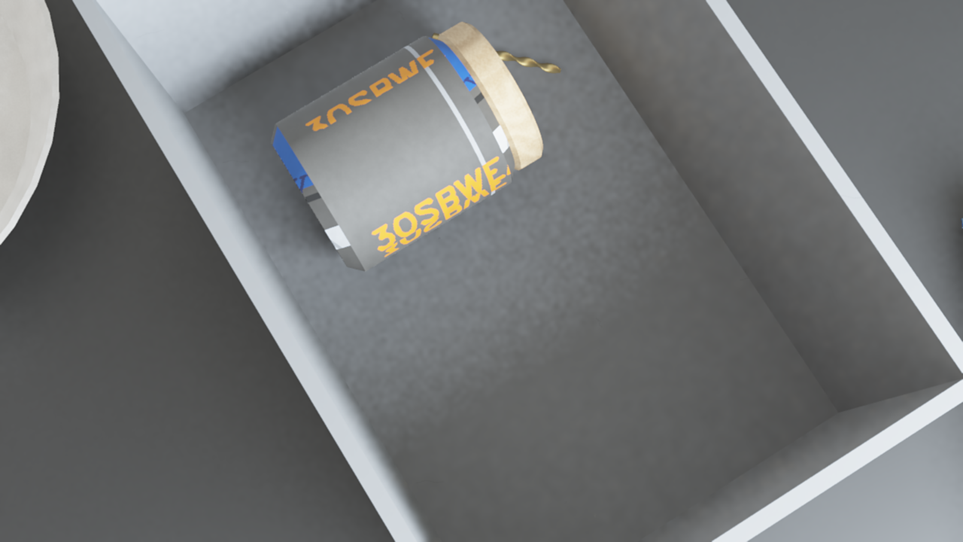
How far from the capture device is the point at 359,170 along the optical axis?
0.558 meters

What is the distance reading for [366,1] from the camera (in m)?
0.646

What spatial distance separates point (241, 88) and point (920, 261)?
338mm

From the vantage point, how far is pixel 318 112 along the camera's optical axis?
22.50 inches

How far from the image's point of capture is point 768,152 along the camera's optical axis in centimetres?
50.4

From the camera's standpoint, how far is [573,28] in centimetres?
64.9

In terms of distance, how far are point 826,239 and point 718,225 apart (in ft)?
0.412

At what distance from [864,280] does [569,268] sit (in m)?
0.173

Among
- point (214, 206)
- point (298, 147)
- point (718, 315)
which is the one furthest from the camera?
point (718, 315)

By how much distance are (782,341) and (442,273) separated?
164 millimetres

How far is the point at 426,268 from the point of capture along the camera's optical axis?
62.8cm

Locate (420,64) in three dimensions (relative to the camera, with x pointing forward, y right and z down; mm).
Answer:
(570, -26, -89)

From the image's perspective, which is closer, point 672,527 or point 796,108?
point 796,108

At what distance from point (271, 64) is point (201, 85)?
0.040 metres

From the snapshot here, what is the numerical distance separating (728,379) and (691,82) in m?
0.152

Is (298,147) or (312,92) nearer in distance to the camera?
(298,147)

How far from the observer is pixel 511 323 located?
24.53 inches

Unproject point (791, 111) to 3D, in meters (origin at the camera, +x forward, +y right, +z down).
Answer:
(0.467, 0.110, -0.056)

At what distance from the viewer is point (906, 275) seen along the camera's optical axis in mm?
457

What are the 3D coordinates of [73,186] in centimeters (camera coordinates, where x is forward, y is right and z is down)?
(63.9, -19.8, -4.1)

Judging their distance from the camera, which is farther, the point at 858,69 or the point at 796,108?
the point at 858,69

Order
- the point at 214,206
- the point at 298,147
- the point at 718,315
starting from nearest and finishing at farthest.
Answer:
the point at 214,206, the point at 298,147, the point at 718,315

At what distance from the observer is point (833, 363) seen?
0.578 metres
